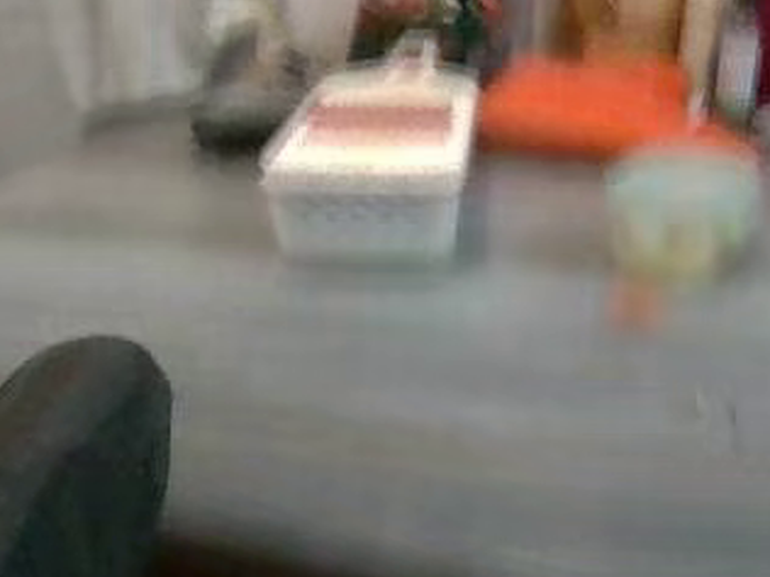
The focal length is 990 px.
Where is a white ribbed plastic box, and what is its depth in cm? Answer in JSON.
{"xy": [366, 164], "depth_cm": 47.5}
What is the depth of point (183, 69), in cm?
100.7
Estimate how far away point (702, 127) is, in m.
0.652
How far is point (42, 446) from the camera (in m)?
0.076
